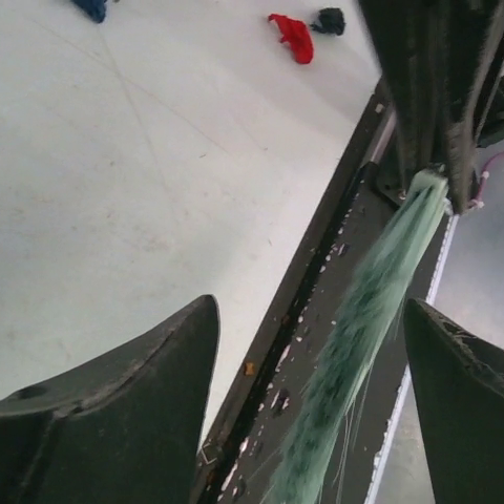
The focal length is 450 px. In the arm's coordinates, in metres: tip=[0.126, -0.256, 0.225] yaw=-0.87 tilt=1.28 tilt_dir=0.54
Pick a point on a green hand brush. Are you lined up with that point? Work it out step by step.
Green hand brush: pixel (385, 270)
Where the gripper would land if lowered straight down: (166, 368)
Offset right in the picture: about 0.016 m
Offset up in the picture: about 0.009 m
Picture right, in the arm's axes = (cos(yaw), sin(yaw)) = (cos(-0.87), sin(-0.87)) = (0.645, -0.764)
Picture up, in the arm's axes = (-sin(yaw), cos(yaw)) = (0.764, 0.645)
Move = offset right * picture right + offset up * picture up = 0.016 * (0.645, -0.764) + 0.009 * (0.764, 0.645) = (0.017, -0.006) m
Goal = tip + move = (0.126, -0.256) + (0.017, -0.006) = (0.143, -0.262) m
Distance to move = sqrt(0.017^2 + (-0.006)^2) = 0.018 m
Lined up (within 0.02 m)? 0.018 < 0.02, so yes
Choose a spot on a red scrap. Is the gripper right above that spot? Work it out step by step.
Red scrap: pixel (292, 26)
Where the gripper would land if lowered straight down: (166, 368)
Offset right in the picture: about 0.084 m
Offset up in the picture: about 0.348 m
Picture right, in the arm's axes = (cos(yaw), sin(yaw)) = (cos(-0.87), sin(-0.87)) = (0.645, -0.764)
Picture up, in the arm's axes = (-sin(yaw), cos(yaw)) = (0.764, 0.645)
Move = offset right * picture right + offset up * picture up = 0.084 * (0.645, -0.764) + 0.348 * (0.764, 0.645) = (0.320, 0.160) m
Goal = tip + move = (0.126, -0.256) + (0.320, 0.160) = (0.446, -0.096) m
Distance to move = sqrt(0.320^2 + 0.160^2) = 0.358 m
Lined up (within 0.02 m)? 0.358 >= 0.02, so no
